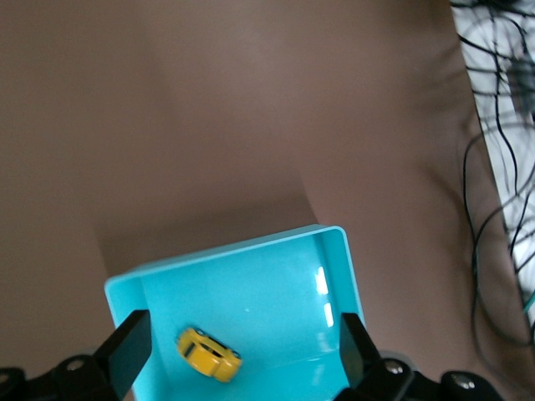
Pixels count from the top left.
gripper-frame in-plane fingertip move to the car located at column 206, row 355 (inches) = 3.2 to the left, then 8.3 down
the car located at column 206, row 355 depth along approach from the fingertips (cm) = 30.3
